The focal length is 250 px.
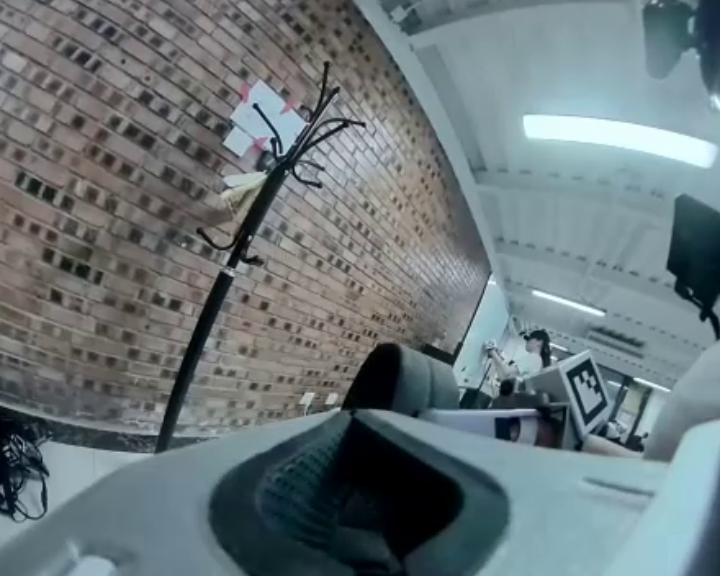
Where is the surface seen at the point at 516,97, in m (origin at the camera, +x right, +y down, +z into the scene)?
(1.273, -1.566, 1.547)

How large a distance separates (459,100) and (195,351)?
2.660 meters

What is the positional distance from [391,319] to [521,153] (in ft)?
6.978

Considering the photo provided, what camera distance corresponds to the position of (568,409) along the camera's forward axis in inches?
6.07

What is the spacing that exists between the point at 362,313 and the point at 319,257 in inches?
21.98

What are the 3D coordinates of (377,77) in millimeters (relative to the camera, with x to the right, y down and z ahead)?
(105, -1237, 1208)

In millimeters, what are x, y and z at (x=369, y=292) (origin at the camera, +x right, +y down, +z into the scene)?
(61, 27, 1655)

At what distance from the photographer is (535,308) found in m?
4.345

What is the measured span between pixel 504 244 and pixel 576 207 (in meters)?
1.586

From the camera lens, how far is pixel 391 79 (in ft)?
4.236

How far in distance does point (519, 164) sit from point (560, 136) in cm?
118.4

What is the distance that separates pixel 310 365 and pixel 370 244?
83.9 centimetres

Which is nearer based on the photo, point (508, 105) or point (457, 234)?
point (508, 105)

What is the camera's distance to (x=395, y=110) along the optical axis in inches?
54.45

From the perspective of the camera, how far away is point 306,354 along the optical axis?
1389 mm

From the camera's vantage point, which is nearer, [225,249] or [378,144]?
[225,249]

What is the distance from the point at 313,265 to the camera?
1.263 m

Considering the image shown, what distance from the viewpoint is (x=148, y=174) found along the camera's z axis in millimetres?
639

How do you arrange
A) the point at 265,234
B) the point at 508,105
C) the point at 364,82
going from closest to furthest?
the point at 265,234 → the point at 364,82 → the point at 508,105

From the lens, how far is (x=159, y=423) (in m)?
0.829

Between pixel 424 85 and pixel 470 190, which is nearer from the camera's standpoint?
pixel 424 85

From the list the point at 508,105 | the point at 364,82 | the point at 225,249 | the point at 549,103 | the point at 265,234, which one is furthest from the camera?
the point at 508,105

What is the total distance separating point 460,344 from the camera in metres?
1.648
